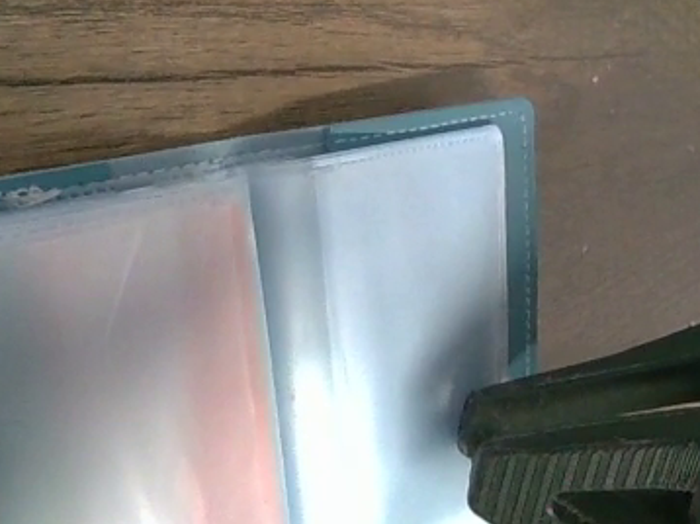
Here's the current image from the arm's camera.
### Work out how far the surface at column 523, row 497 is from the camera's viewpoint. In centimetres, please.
That's 14.8 centimetres.

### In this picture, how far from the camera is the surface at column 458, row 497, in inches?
6.8 inches, roughly.

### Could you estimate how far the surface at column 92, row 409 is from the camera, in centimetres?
Depth: 10.7 centimetres.

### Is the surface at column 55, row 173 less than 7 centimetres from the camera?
No.

